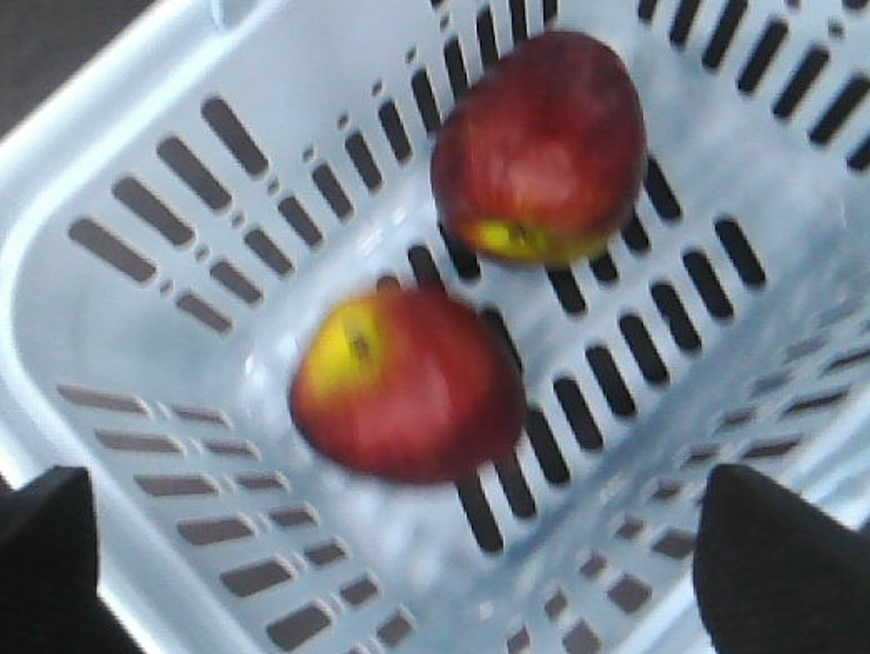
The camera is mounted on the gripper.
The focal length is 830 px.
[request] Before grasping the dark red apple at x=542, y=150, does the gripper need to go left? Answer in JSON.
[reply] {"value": false}
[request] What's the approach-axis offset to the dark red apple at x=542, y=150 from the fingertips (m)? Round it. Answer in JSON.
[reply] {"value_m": 0.17}
